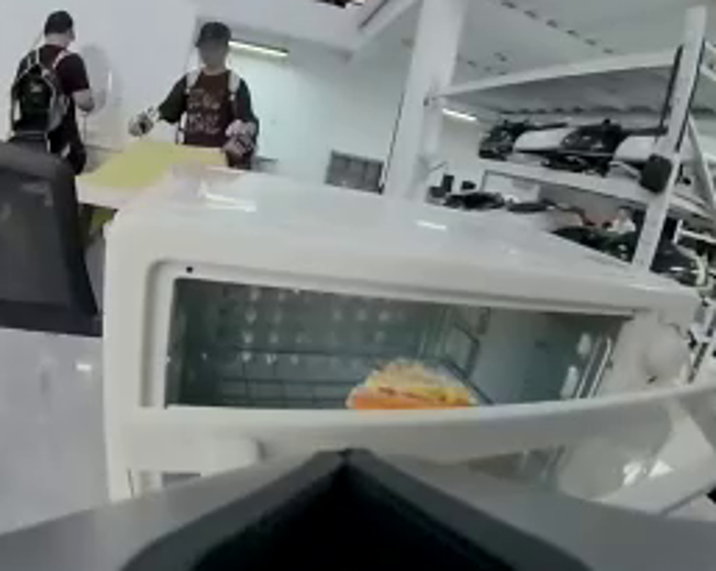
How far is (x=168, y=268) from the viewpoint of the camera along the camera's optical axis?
163 millimetres

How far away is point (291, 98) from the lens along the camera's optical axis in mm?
5165

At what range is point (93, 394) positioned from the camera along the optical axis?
1.396 ft

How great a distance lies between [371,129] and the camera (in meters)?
5.559

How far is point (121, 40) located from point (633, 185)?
3841 millimetres

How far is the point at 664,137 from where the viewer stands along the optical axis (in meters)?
1.027

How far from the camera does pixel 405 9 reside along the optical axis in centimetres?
326.8

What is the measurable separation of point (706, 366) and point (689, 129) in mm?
937

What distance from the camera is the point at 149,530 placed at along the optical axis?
6.5cm

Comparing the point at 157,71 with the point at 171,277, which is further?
the point at 157,71

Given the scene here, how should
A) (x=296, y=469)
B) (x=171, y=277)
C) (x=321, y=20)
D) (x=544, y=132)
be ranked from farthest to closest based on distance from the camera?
(x=321, y=20)
(x=544, y=132)
(x=171, y=277)
(x=296, y=469)

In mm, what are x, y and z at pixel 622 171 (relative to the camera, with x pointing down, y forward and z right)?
(-361, 1224, 874)

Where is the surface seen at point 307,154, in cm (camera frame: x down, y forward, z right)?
(-179.0, 549.7, -68.0)

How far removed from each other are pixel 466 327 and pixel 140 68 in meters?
3.838

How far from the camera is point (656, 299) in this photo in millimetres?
278

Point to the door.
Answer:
[419,438]

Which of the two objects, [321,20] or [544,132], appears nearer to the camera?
[544,132]

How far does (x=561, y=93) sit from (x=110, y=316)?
2.232 meters
